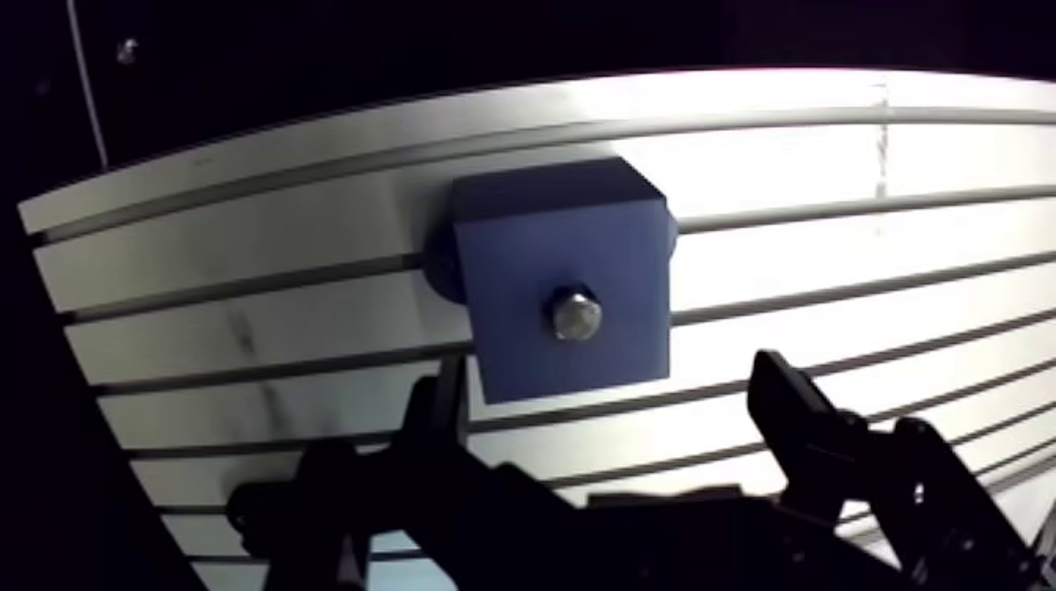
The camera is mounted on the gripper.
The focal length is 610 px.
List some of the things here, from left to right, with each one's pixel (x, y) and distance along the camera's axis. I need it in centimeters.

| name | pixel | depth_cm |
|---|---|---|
| metal bolt | [126, 55] | 23.1 |
| blue plastic block | [522, 236] | 20.5 |
| metal bolt | [575, 315] | 21.1 |

